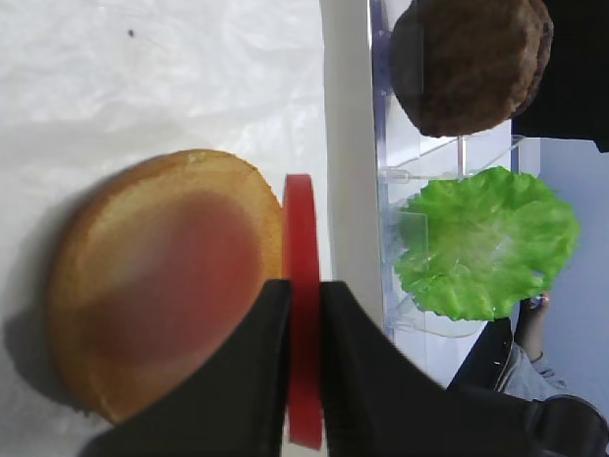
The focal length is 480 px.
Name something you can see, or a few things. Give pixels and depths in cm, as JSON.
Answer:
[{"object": "red tomato slice", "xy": [302, 228], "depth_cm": 12.0}]

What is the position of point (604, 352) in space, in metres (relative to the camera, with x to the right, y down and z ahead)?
(1.168, 0.480, 1.914)

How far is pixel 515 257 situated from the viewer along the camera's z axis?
0.322 meters

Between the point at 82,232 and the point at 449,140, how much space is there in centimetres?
34.9

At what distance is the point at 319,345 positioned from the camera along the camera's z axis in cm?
10.9

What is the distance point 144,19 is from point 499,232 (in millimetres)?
249

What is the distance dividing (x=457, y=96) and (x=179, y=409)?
24.6cm

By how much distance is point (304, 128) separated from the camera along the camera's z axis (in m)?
0.233

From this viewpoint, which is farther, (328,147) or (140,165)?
(328,147)

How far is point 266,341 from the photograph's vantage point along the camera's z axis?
8.8 centimetres

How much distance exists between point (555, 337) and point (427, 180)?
198.4 cm

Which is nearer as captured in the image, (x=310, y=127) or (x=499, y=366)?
(x=310, y=127)

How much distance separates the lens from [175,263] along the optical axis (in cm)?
15.8

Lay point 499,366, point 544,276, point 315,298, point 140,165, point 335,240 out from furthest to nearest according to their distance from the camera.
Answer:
point 499,366 → point 544,276 → point 335,240 → point 140,165 → point 315,298

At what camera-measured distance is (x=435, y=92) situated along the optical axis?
0.278 metres

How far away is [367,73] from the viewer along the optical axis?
239 mm

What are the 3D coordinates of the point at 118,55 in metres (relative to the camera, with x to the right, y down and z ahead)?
(-0.059, -0.055, 0.151)

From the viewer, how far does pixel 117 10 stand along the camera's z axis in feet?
0.489
